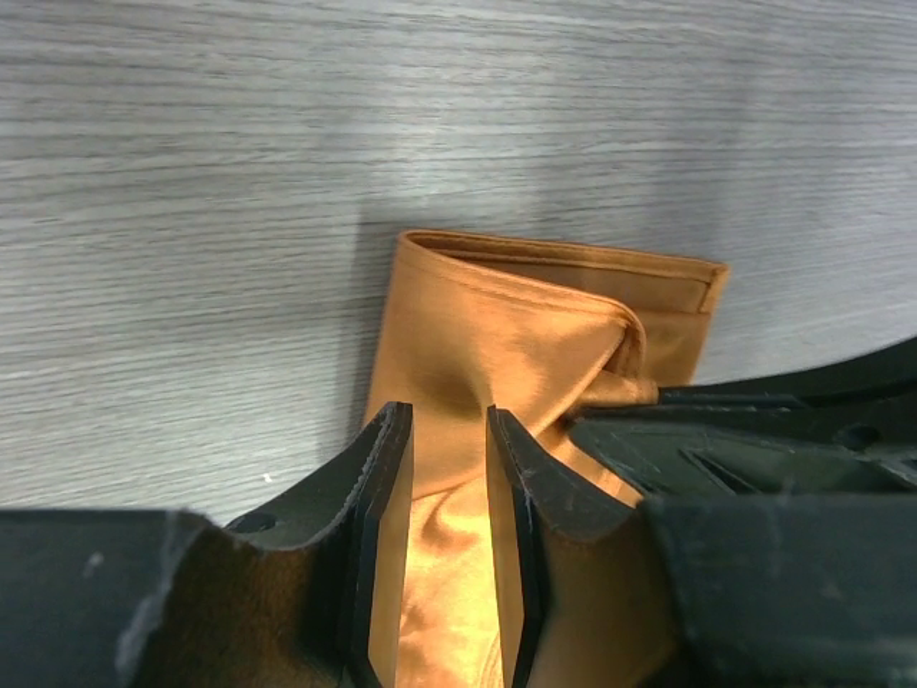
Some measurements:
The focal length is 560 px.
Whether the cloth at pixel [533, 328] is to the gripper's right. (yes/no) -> Yes.
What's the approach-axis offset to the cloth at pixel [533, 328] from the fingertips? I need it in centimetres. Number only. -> 3.2
